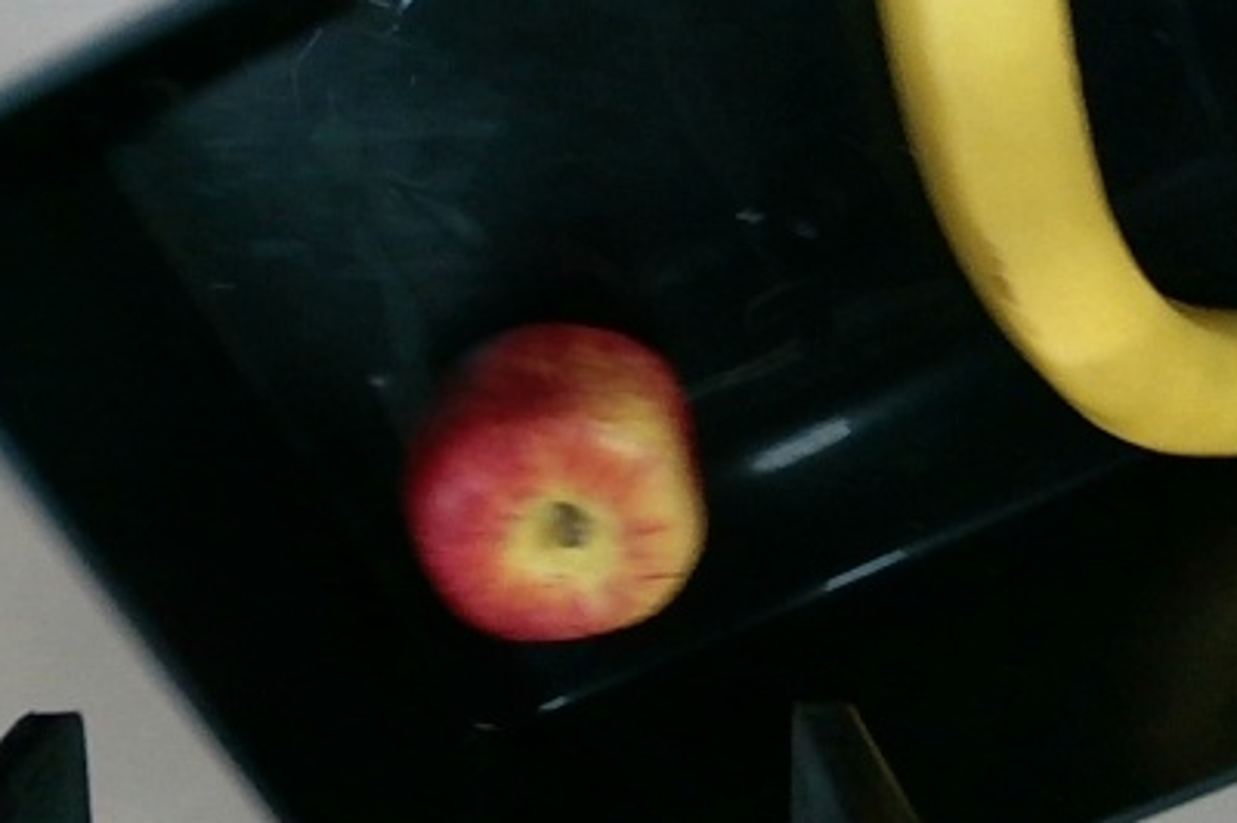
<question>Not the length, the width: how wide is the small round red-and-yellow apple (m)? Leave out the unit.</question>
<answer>0.066</answer>
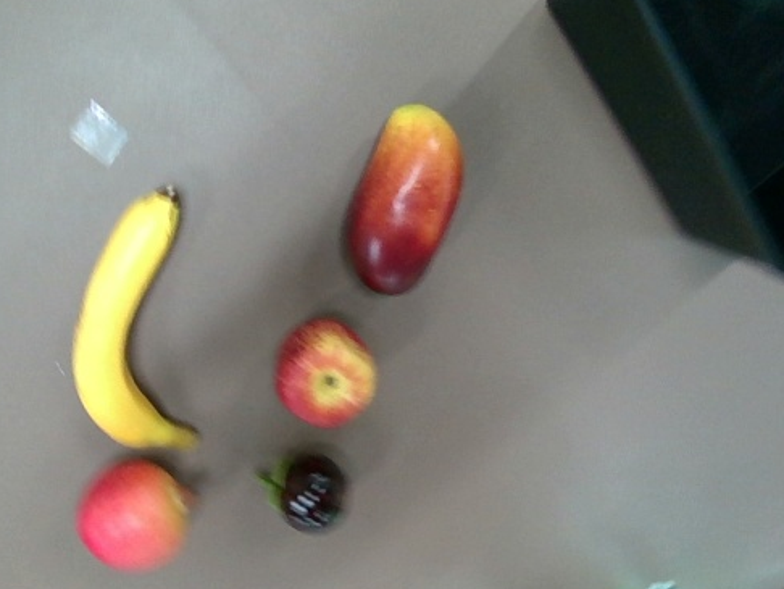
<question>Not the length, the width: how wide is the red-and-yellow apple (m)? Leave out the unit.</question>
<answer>0.065</answer>
